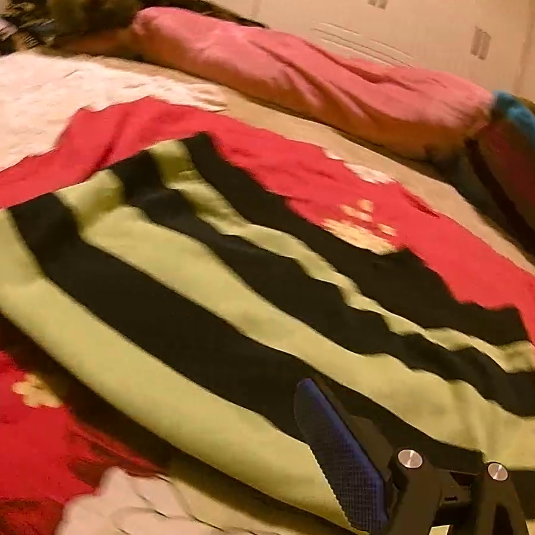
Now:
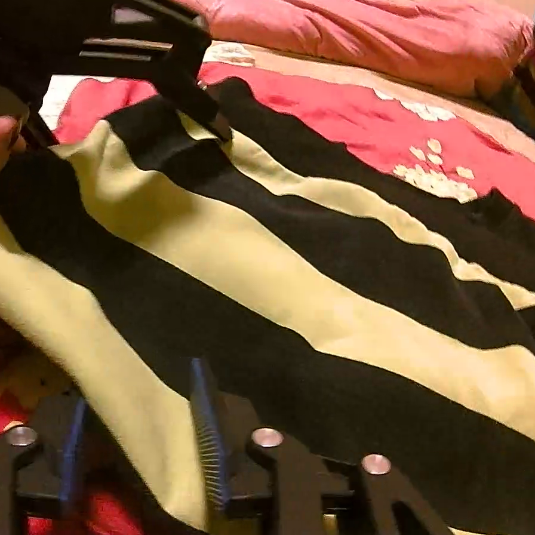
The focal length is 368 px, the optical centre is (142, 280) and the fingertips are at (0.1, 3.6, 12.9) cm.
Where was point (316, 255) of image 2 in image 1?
[249, 276]
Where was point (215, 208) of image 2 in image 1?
[180, 238]
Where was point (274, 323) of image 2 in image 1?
[215, 316]
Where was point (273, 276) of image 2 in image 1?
[218, 287]
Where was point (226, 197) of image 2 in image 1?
[187, 231]
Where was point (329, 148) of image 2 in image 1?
[272, 200]
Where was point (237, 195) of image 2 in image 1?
[195, 230]
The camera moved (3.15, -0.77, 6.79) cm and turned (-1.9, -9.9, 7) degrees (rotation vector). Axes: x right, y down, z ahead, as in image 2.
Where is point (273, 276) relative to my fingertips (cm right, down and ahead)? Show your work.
Same point in image 1: (218, 287)
Lens distortion: too large to triangulate
Depth by eye ≈ 14.0 cm
Right of the camera ≈ 5.2 cm
Down from the camera ≈ -0.1 cm
Offset = (right, down, depth) - fingertips = (5.2, -0.1, 14.0) - (0.1, 3.6, 12.9) = (5.1, -3.7, 1.1) cm
If I closed now, would that point be between the fingertips? no
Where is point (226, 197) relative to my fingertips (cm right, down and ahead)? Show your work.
Same point in image 1: (187, 231)
Lens distortion: too large to triangulate
Depth by eye ≈ 17.6 cm
Right of the camera ≈ 4.2 cm
Down from the camera ≈ -4.1 cm
Offset = (right, down, depth) - fingertips = (4.2, -4.1, 17.6) - (0.1, 3.6, 12.9) = (4.1, -7.7, 4.7) cm
If I closed now, would that point be between the fingertips? no
